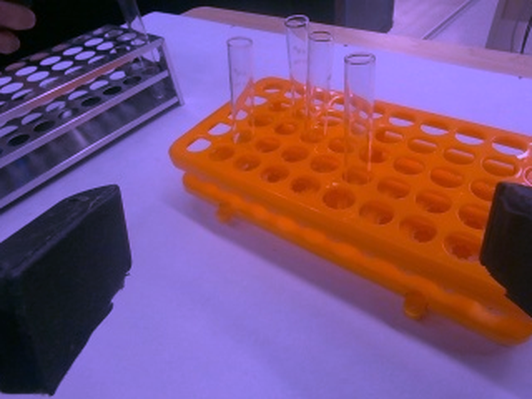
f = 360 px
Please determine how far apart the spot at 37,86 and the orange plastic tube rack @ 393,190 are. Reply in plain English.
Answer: The Euclidean distance from the spot at 37,86 to the orange plastic tube rack @ 393,190 measures 29.6 cm.
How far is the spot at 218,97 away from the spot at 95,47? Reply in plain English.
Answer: Measured in 3D, the distance from the spot at 218,97 to the spot at 95,47 is 12.8 cm.
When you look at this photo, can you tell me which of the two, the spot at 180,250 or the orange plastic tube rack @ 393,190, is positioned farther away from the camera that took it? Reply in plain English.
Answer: Comparing how far the spot at 180,250 and the orange plastic tube rack @ 393,190 are from the camera, the farther is the spot at 180,250.
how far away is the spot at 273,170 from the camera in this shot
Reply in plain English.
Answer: The estimated depth of the spot at 273,170 from the camera is 22.9 cm.
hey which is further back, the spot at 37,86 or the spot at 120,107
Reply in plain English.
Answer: Of the spot at 37,86 and the spot at 120,107, the one with the larger depth is the spot at 120,107.
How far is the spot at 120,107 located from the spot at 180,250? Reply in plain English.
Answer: In the real scene, the spot at 120,107 and the spot at 180,250 are separated by 18.3 cm, point to point.
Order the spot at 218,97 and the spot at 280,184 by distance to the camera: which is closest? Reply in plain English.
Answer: Measured from the camera, the closer of the spot at 218,97 and the spot at 280,184 is the spot at 280,184.
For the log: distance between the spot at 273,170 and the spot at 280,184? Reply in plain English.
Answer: Between the spot at 273,170 and the spot at 280,184, the distance is 1.7 cm.
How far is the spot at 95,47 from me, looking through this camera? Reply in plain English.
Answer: The spot at 95,47 lies at roughly 35.4 cm from the camera.
